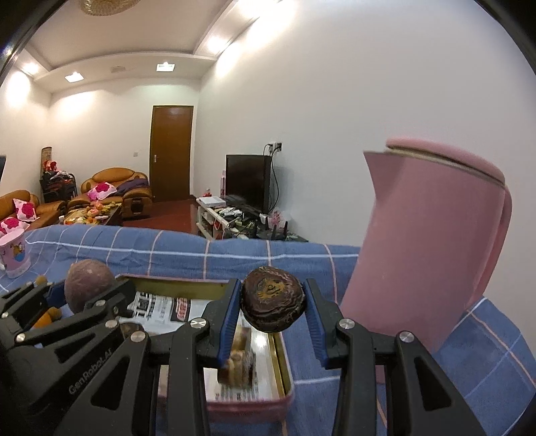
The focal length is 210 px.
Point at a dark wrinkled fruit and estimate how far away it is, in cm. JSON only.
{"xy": [273, 307], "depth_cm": 10.0}
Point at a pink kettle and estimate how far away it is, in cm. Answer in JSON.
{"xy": [432, 255], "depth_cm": 10.6}
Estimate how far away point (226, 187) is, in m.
2.122
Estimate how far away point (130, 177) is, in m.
3.088
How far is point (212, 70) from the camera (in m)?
2.860
